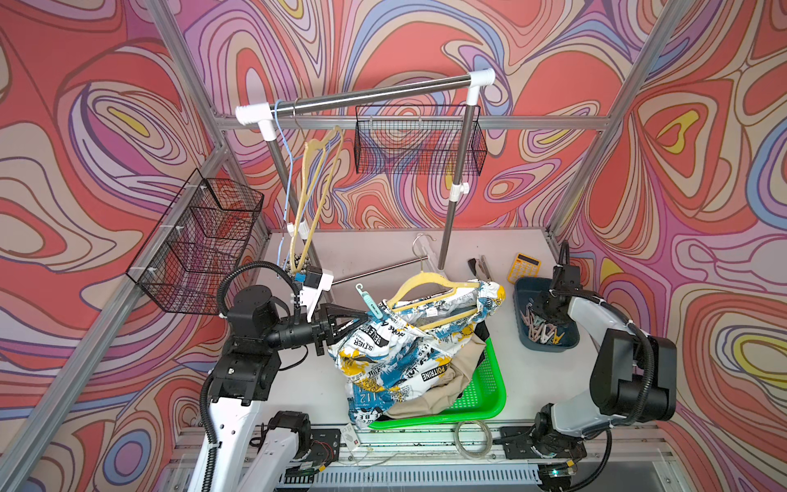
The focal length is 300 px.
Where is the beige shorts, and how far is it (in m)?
(442, 395), 0.720 m
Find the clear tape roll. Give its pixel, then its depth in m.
(463, 452), 0.725 m
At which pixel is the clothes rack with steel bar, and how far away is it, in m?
(266, 115), 0.487 m
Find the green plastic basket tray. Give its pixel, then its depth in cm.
(483, 396), 82.0 cm
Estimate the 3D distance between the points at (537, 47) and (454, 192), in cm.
44.4
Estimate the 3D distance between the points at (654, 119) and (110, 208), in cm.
127.7
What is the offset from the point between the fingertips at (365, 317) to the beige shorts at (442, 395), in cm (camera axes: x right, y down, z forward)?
16.9, 21.3, 14.7
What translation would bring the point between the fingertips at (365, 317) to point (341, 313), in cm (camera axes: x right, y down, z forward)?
-4.1, -1.3, -3.0
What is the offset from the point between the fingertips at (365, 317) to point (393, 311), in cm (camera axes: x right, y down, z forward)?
5.3, -0.8, 2.2
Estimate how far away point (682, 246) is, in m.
0.69
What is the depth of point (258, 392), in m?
0.45
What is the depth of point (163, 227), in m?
0.71
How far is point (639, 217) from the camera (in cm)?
82.3
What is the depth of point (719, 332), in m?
0.62
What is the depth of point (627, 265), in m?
0.86
